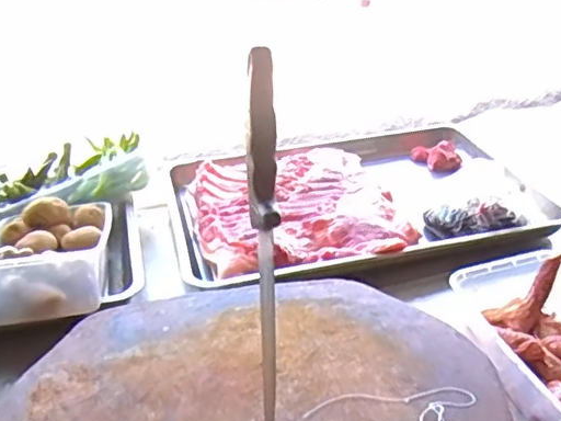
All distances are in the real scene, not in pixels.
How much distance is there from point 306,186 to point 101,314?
419mm

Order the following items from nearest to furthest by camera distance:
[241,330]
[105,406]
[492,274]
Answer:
[105,406] < [241,330] < [492,274]

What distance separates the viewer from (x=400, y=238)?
86.7 cm

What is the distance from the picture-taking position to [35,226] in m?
0.826

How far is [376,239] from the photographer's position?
0.870m

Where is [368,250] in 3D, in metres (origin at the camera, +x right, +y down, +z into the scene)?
(0.122, 0.055, 0.856)

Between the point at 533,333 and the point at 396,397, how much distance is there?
9.17 inches

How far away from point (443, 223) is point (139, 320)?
496 millimetres

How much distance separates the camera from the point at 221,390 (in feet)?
1.855

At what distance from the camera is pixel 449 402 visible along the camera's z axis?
1.798ft

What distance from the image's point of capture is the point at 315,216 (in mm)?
913

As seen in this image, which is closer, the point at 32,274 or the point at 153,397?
the point at 153,397

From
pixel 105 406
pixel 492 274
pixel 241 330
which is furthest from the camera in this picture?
pixel 492 274

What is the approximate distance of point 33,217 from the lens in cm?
82.7

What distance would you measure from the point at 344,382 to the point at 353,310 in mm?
102

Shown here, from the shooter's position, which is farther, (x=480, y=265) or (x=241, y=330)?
(x=480, y=265)

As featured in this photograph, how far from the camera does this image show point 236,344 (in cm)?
62.9

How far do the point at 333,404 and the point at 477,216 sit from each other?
0.460 m

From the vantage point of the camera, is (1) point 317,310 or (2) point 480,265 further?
(2) point 480,265

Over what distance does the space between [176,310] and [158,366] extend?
94 mm

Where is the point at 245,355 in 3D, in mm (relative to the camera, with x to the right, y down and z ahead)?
(-34, 143, 610)

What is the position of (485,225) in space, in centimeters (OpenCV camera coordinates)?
(29.9, 2.1, 90.8)

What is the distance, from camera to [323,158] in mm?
1061
